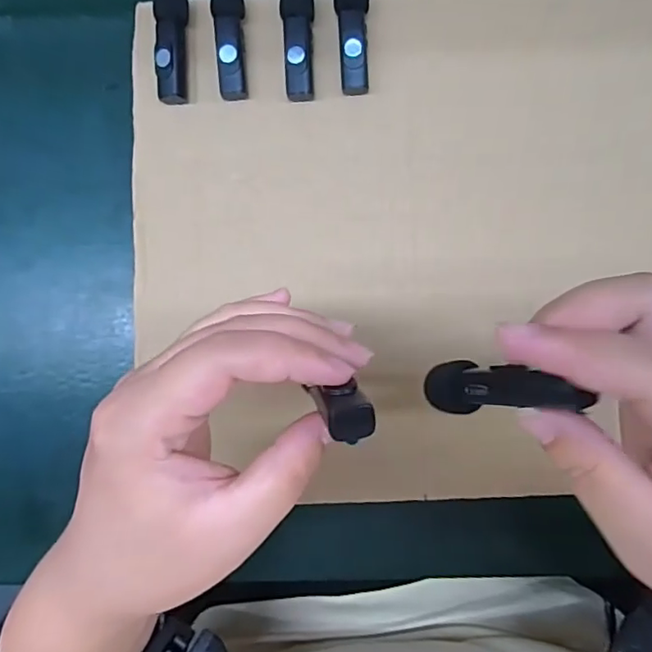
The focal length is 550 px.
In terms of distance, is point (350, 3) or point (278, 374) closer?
point (278, 374)

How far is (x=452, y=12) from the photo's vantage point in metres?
0.300

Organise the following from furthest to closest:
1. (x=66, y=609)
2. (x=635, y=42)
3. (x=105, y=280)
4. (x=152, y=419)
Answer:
(x=105, y=280), (x=635, y=42), (x=66, y=609), (x=152, y=419)

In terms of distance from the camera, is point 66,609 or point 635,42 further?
point 635,42

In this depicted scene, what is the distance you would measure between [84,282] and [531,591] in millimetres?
339

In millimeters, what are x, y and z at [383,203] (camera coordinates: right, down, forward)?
(34, -72, 314)

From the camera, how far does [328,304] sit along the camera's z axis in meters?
0.319

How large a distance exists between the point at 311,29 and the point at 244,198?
0.104 m

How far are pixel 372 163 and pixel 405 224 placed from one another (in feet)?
0.132

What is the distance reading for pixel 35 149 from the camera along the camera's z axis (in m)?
0.357

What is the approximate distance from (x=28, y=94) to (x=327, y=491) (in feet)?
1.032

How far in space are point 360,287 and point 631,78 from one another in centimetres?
19.4

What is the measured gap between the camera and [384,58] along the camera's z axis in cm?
30.8

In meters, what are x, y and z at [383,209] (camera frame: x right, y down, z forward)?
(0.034, -0.068, 0.314)

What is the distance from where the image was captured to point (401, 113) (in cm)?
31.0

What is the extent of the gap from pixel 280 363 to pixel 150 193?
187 mm

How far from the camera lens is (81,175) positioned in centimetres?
35.3

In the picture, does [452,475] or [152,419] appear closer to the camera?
[152,419]

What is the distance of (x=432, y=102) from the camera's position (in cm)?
30.8

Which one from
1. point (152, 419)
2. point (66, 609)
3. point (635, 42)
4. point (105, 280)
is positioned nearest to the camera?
point (152, 419)

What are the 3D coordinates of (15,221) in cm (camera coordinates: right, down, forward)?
(-19.9, -6.9, 35.8)

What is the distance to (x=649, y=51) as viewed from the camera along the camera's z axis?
0.292 m

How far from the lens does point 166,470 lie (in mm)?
181
